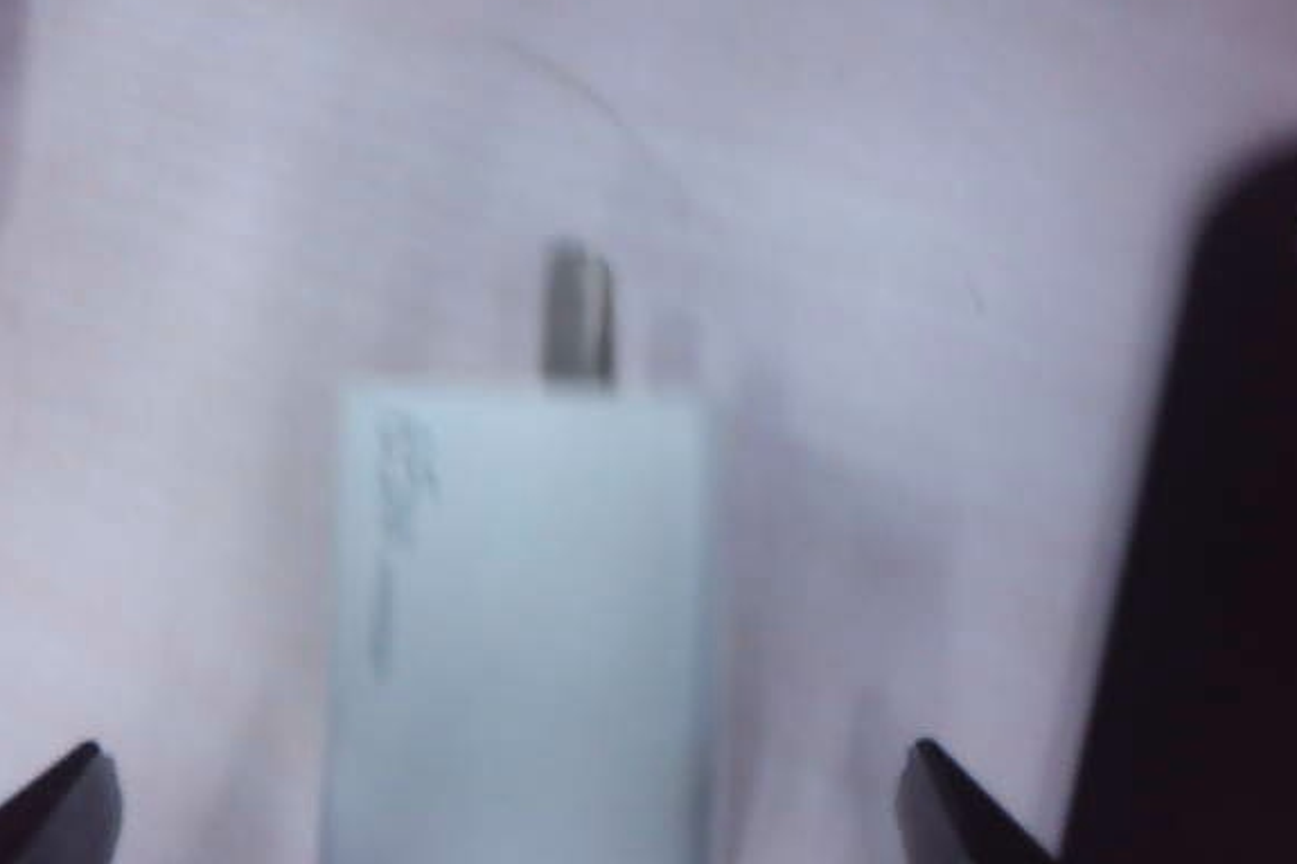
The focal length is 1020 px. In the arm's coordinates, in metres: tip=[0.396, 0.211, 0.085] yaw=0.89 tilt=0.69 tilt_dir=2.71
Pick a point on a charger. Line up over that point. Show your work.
Charger: pixel (526, 635)
Where the gripper would land: (535, 732)
Error right in the image ≈ 0.000 m
Error up in the image ≈ 0.010 m
Image right, in the arm's axes = (cos(yaw), sin(yaw)) = (cos(0.89), sin(0.89)) = (0.629, 0.777)
Image up, in the arm's axes = (-sin(yaw), cos(yaw)) = (-0.777, 0.629)
Move = error right · image right + error up · image up = 0.000 · (0.629, 0.777) + 0.010 · (-0.777, 0.629) = (-0.008, 0.006) m
New position = tip + move = (0.396, 0.211) + (-0.008, 0.006) = (0.388, 0.217) m
Distance to move = √((-0.008)² + 0.006²) = 0.010 m
Lined up before moving (within 0.02 m)? 0.010 < 0.02, so yes
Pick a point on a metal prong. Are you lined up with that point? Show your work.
Metal prong: pixel (580, 314)
Where the gripper would land: (535, 732)
Error right in the image ≈ -0.004 m
Error up in the image ≈ 0.048 m
Image right, in the arm's axes = (cos(yaw), sin(yaw)) = (cos(0.89), sin(0.89)) = (0.629, 0.777)
Image up, in the arm's axes = (-sin(yaw), cos(yaw)) = (-0.777, 0.629)
Move = error right · image right + error up · image up = -0.004 · (0.629, 0.777) + 0.048 · (-0.777, 0.629) = (-0.040, 0.027) m
New position = tip + move = (0.396, 0.211) + (-0.040, 0.027) = (0.356, 0.238) m
Distance to move = √((-0.040)² + 0.027²) = 0.048 m
Lined up (within 0.02 m)? 0.048 ≥ 0.02, so no
